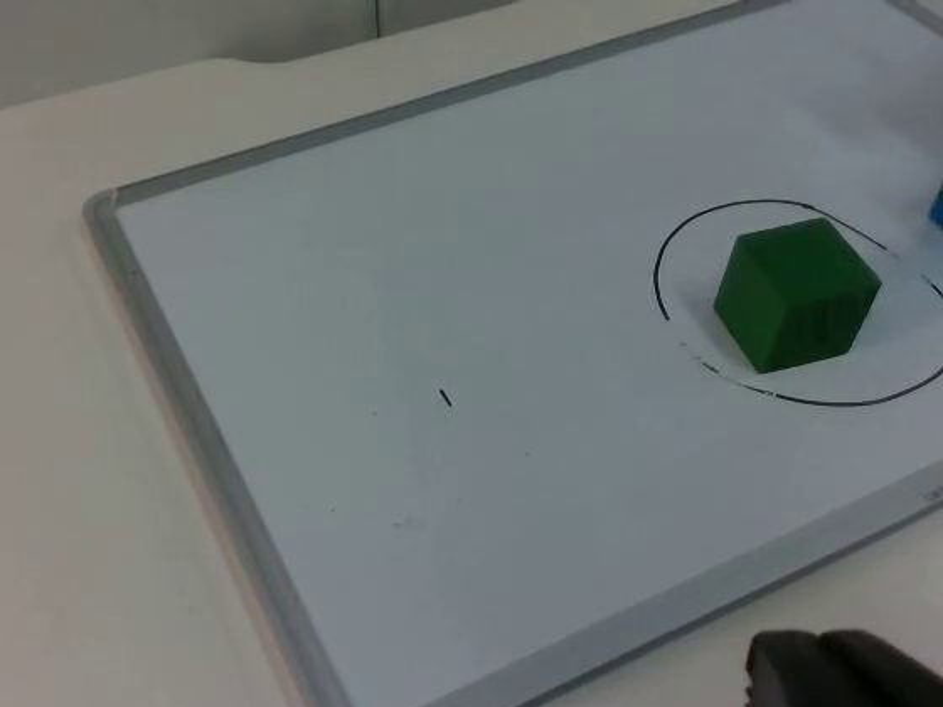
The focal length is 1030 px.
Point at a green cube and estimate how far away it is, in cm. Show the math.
Pixel: (799, 290)
Edge pixels: (782, 227), (812, 360)
Size in the image = √((812 − 782)² + (360 − 227)²) = 136 px
Physical size ≈ 6.7 cm
Depth = focal length × physical size / size in the image = 1030 × 6.7 / 136 = 50.7 cm
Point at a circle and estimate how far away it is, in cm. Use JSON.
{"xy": [893, 362], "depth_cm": 51.4}
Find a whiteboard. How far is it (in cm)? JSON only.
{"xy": [495, 453], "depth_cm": 48.4}
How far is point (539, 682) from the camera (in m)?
0.41
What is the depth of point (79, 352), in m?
0.54
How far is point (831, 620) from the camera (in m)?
0.43
